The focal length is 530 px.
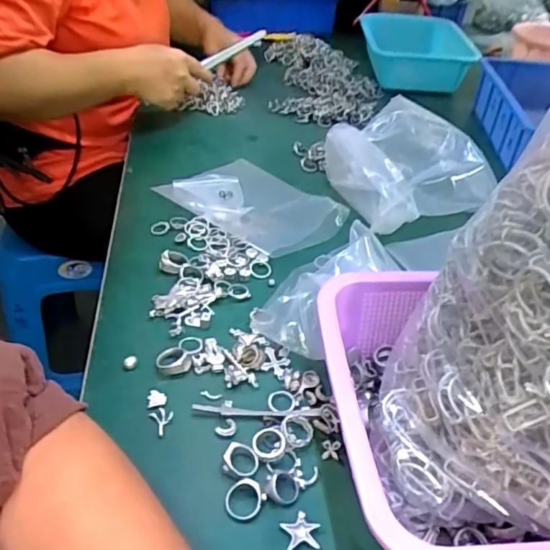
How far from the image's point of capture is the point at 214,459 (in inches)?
14.36

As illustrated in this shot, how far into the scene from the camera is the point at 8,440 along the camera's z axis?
266 mm

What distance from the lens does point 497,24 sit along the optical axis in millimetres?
1366

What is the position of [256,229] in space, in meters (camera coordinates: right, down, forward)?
(-0.020, -0.050, 0.577)

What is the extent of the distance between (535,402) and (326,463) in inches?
6.93

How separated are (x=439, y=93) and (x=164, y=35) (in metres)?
0.513

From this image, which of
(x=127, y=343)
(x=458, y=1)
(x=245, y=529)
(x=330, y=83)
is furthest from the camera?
(x=458, y=1)

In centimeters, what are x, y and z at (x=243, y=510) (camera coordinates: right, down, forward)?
(-2.0, 15.0, 34.0)

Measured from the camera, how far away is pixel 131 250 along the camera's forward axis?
54.4cm

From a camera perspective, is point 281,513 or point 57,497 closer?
point 57,497

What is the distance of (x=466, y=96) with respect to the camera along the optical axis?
97.4 centimetres

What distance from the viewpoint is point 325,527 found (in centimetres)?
33.6

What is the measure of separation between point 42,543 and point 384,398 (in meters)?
0.203

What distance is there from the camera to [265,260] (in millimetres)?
540

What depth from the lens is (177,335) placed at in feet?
1.488

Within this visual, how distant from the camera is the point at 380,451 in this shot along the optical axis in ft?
1.072

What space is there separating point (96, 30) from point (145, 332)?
439 mm

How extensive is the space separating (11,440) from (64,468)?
3.2cm

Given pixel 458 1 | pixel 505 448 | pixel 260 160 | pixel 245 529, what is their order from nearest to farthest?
pixel 505 448, pixel 245 529, pixel 260 160, pixel 458 1

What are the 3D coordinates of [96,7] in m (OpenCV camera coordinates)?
(-0.216, -0.324, 0.645)

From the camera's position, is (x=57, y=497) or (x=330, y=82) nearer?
(x=57, y=497)

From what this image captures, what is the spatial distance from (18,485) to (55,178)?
2.062ft

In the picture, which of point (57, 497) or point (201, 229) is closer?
point (57, 497)
